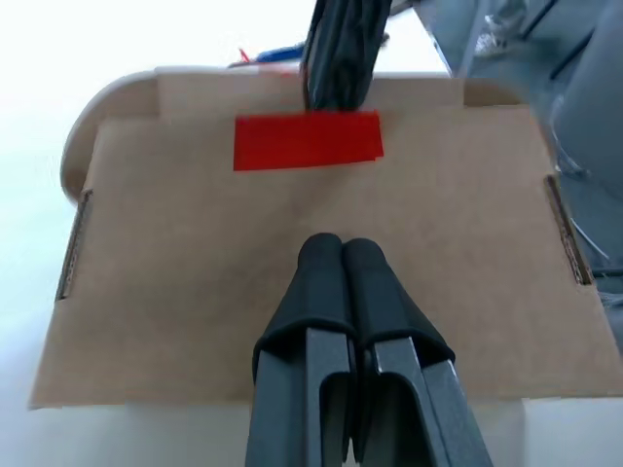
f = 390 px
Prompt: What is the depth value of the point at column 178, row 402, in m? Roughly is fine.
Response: 0.09 m

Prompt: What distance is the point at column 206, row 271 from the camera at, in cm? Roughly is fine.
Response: 10 cm

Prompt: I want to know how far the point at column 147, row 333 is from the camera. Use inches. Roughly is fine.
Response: 4 in

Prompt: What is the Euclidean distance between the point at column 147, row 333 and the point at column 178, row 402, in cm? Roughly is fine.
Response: 2 cm

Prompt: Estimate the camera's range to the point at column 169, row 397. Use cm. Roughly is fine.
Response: 9 cm

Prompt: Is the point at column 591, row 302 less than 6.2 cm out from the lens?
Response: no

